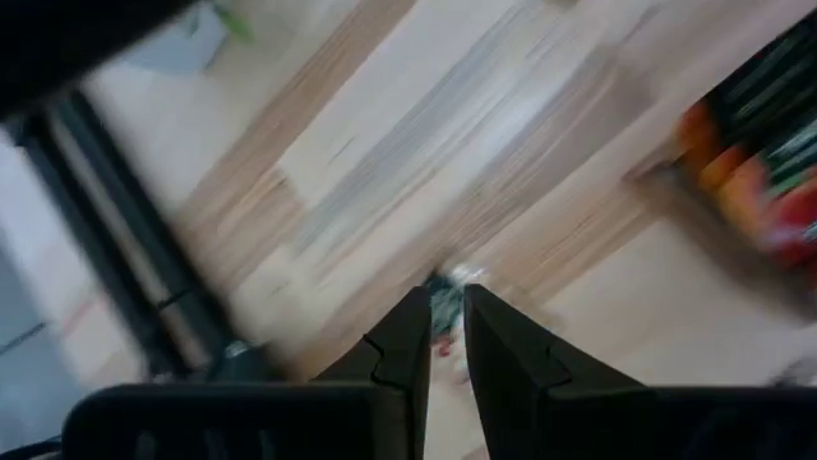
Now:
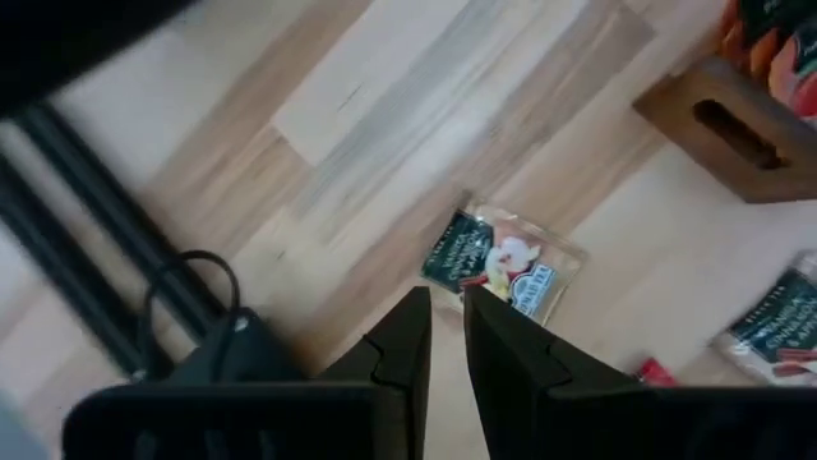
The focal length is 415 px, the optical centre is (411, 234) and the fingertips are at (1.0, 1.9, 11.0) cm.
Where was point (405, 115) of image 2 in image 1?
[391, 171]
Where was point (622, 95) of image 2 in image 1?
[608, 167]
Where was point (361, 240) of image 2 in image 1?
[348, 284]
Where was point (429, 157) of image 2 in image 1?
[411, 214]
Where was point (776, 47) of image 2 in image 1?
[735, 165]
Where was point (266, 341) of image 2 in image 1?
[260, 367]
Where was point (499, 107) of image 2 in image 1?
[481, 170]
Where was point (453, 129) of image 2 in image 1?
[435, 188]
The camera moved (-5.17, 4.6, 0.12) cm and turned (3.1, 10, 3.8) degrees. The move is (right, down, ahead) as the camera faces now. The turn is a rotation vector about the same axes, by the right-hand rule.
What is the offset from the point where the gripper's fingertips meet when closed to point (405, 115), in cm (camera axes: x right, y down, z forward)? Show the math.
In image 1: (391, 171)
Lens distortion: small
Corrected for the turn = (391, 171) rotated by (-3.1, -10, -3.8) degrees = (314, 196)
Shift in x = 314 - 405 = -91 px
Pixels from centre = 314 - 411 = -97 px
Depth = (focal length * move right - pixels from centre * move ahead) / shift = (415 * (-5.17) - (-97) * 0.12) / (-91) = (-2145.55 - (-11.64)) / (-91) = -2133.91 / (-91) = 23.4 cm
Right of the camera = (x - centre x) * depth / focal length = (405 - 411) * 23.4 / 415 = -0.3 cm
Down from the camera = (y - centre y) * depth / focal length = (115 - 234) * 23.4 / 415 = -6.7 cm
Offset = (right, down, depth) - fingertips = (-0.3, -6.7, 23.4) - (1.0, 1.9, 11.0) = (-1.3, -8.6, 12.4) cm
Would the fingertips close on that exact spot? no
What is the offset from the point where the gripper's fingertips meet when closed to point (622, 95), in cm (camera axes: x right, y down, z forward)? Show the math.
In image 1: (608, 167)
Lens distortion: small
Corrected for the turn = (608, 167) rotated by (-3.1, -10, -3.8) degrees = (520, 184)
Shift in x = 520 - 622 = -102 px
Pixels from centre = 520 - 411 = 109 px
Depth = (focal length * move right - pixels from centre * move ahead) / shift = (415 * (-5.17) - 109 * 0.12) / (-102) = (-2145.55 - 13.08) / (-102) = -2158.63 / (-102) = 21.2 cm
Right of the camera ≈ 10.9 cm
Down from the camera ≈ -7.2 cm
Offset = (right, down, depth) - fingertips = (10.9, -7.2, 21.2) - (1.0, 1.9, 11.0) = (9.9, -9.1, 10.2) cm
Would the fingertips close on that exact spot? no
